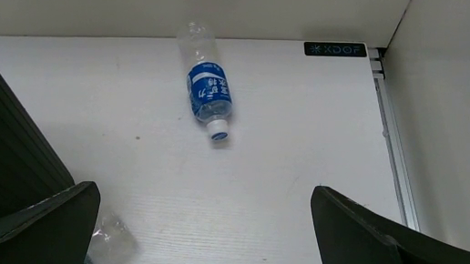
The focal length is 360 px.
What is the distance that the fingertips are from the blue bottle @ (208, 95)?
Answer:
39.5 centimeters
